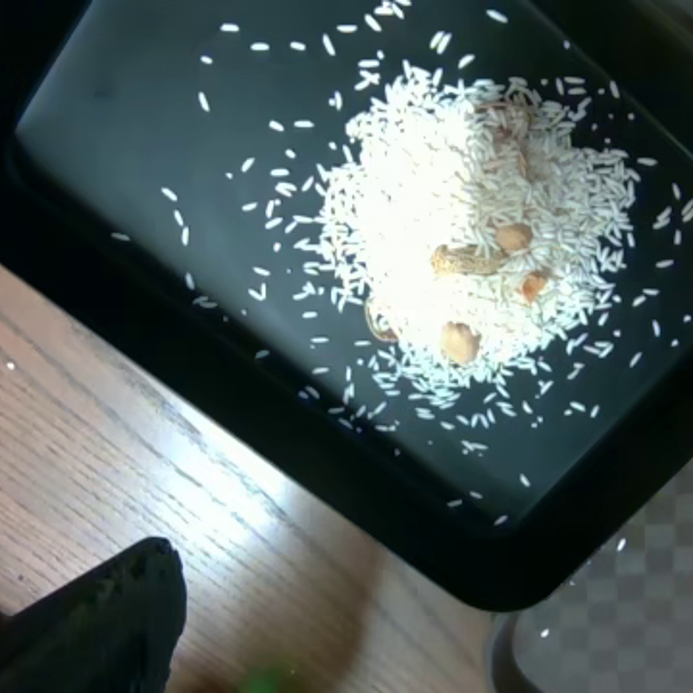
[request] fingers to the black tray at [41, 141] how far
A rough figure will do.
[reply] 23 cm
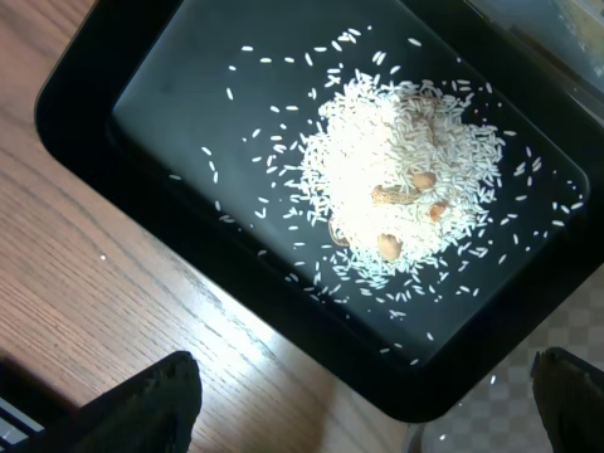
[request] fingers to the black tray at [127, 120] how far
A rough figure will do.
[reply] 22 cm
